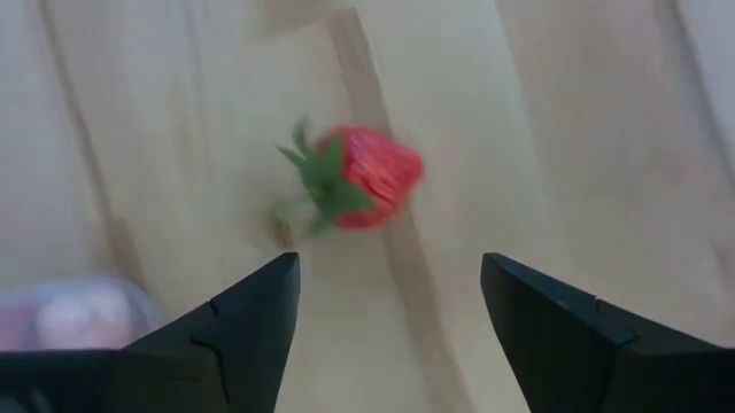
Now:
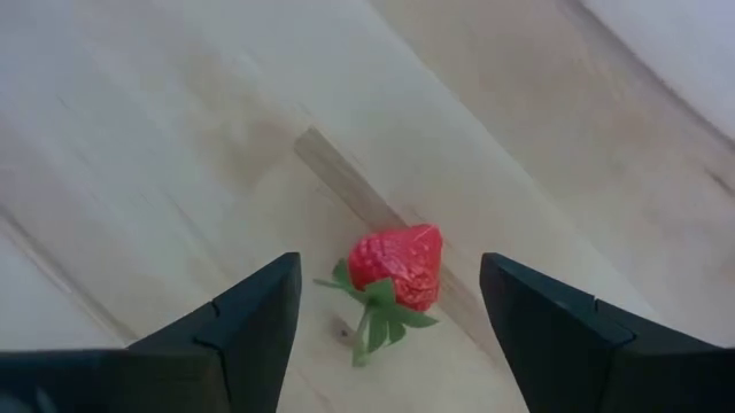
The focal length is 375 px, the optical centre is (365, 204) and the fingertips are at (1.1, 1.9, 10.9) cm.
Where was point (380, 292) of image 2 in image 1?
[334, 168]
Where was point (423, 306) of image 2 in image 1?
[377, 215]
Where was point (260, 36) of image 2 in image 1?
out of view
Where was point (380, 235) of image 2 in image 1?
[361, 129]
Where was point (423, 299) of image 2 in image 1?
[378, 206]
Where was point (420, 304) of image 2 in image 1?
[374, 210]
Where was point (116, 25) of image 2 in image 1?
out of view
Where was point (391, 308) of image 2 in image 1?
[339, 189]
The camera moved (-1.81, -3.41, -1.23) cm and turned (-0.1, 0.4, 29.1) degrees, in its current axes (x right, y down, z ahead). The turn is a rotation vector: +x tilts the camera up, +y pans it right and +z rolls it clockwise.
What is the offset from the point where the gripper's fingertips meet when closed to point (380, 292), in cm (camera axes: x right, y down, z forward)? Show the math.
In image 1: (334, 168)
Lens distortion: small
Corrected for the turn = (334, 168) rotated by (0.1, -0.4, -29.1) degrees = (318, 188)
Parallax in y = 188 - 292 = -104 px
Pixels from centre = 188 - 204 = -16 px
Depth = (focal length × move down - pixels from centre × move ahead) / parallax = (375 × (-3.41) - (-16) × (-1.23)) / (-104) = (-1278.75 - 19.68) / (-104) = -1298.43 / (-104) = 12.5 cm
Right of the camera = (x - centre x) × depth / focal length = (380 - 365) × 12.5 / 375 = 0.5 cm
Down from the camera = (y - centre y) × depth / focal length = (292 - 204) × 12.5 / 375 = 2.9 cm
Offset = (right, down, depth) - fingertips = (0.5, 2.9, 12.5) - (1.1, 1.9, 10.9) = (-0.6, 1.0, 1.6) cm
Would closing now pinch that exact spot? maybe
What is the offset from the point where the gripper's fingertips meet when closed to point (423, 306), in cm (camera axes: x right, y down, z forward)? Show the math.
In image 1: (377, 215)
Lens distortion: small
Corrected for the turn = (377, 215) rotated by (0.1, -0.4, -29.1) degrees = (378, 208)
Parallax in y = 208 - 306 = -98 px
Pixels from centre = 208 - 204 = 4 px
Depth = (focal length × move down - pixels from centre × move ahead) / parallax = (375 × (-3.41) - 4 × (-1.23)) / (-98) = (-1278.75 - (-4.92)) / (-98) = -1273.83 / (-98) = 13.0 cm
Right of the camera = (x - centre x) × depth / focal length = (423 - 365) × 13.0 / 375 = 2.0 cm
Down from the camera = (y - centre y) × depth / focal length = (306 - 204) × 13.0 / 375 = 3.5 cm
Offset = (right, down, depth) - fingertips = (2.0, 3.5, 13.0) - (1.1, 1.9, 10.9) = (0.9, 1.6, 2.1) cm
Would closing now pinch that exact spot? no
